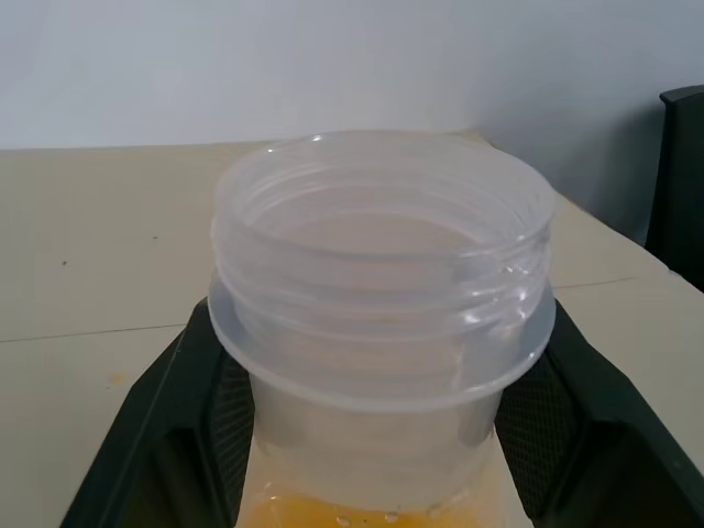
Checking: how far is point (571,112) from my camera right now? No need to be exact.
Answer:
about 76 centimeters
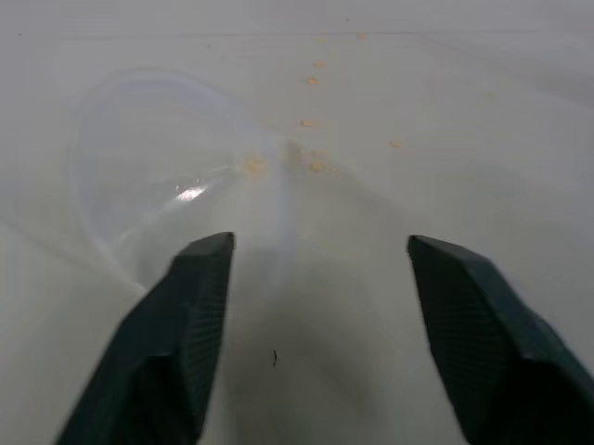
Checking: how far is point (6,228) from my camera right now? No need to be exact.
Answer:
about 12 centimeters
